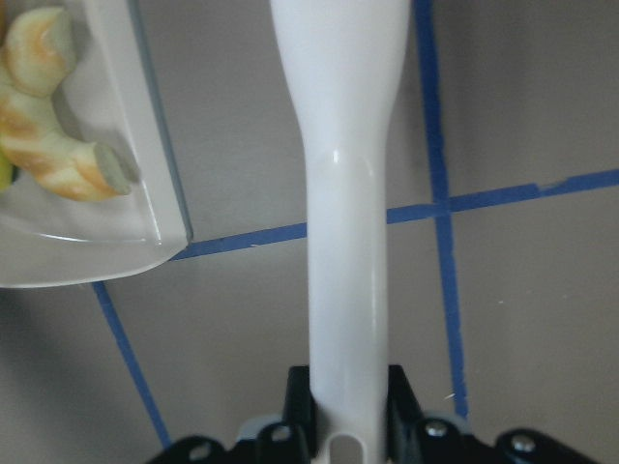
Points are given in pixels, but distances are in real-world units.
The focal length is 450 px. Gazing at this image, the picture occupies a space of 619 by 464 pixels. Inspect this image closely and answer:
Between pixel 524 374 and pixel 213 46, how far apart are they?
295 mm

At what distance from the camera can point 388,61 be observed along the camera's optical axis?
0.125 metres

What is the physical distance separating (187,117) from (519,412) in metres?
0.308

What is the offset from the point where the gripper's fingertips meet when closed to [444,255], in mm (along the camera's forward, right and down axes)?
(123, 72, -44)

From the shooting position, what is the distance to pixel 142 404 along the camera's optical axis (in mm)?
362

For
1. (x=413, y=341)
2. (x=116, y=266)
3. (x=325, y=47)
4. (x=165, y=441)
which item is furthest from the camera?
(x=165, y=441)

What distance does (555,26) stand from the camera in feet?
0.747

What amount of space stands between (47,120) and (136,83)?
0.057 m

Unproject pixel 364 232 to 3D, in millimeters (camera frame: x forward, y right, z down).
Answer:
(129, 15, 0)

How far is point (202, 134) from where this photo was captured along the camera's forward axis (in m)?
0.268

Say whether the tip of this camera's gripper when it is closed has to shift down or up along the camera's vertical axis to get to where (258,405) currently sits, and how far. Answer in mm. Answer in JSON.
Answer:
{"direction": "down", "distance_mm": 76}

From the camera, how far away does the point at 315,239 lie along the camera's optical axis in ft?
0.437

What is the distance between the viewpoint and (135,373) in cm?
35.0

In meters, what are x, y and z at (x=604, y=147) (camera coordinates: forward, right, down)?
(0.249, 0.163, -0.048)

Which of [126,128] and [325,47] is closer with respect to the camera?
[325,47]

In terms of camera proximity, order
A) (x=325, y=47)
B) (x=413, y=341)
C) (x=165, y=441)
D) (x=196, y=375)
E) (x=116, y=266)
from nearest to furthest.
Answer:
(x=325, y=47)
(x=116, y=266)
(x=413, y=341)
(x=196, y=375)
(x=165, y=441)

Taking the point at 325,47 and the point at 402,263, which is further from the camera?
the point at 402,263

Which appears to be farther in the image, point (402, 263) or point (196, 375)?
point (196, 375)

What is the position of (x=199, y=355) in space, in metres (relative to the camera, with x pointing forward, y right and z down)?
(0.336, -0.083, 0.091)

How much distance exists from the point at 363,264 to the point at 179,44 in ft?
0.615

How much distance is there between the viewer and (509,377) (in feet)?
1.037

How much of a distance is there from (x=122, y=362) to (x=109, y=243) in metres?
0.107

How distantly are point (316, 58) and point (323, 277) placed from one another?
6.2 centimetres

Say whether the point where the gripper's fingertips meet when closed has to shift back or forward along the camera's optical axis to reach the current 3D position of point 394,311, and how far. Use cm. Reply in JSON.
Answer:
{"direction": "forward", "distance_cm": 14.4}

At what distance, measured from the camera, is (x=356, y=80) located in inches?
4.82

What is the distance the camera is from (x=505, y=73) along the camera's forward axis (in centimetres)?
23.9

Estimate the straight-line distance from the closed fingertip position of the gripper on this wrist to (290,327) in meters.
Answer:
0.159
